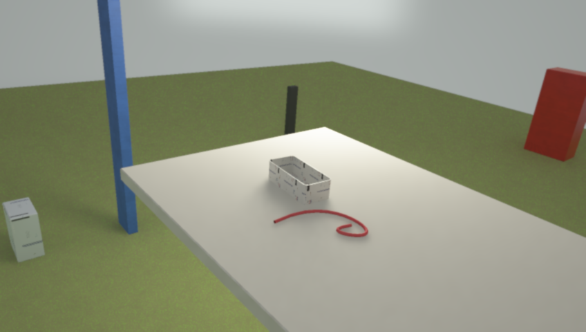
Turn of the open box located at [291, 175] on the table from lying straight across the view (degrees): 56
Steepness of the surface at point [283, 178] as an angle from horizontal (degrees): 90
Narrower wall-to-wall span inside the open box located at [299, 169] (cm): 7
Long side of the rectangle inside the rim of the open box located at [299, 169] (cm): 14
